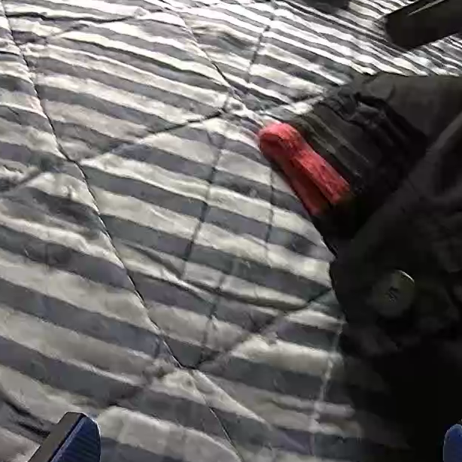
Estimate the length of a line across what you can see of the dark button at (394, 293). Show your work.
True size ≈ 1.9 cm
Edges: (377, 311), (411, 277)
Apparent size = √((411 − 377)² + (311 − 277)²) = 48 px
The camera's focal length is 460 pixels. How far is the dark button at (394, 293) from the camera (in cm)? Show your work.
Depth = focal length × true size ÷ apparent size = 460 × 1.9 ÷ 48 = 18.2 cm
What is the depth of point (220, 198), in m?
0.218
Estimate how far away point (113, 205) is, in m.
0.199
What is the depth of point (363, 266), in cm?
19.3
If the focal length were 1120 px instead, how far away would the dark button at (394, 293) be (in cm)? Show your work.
Depth = focal length × true size ÷ apparent size = 1120 × 1.9 ÷ 48 = 44.3 cm
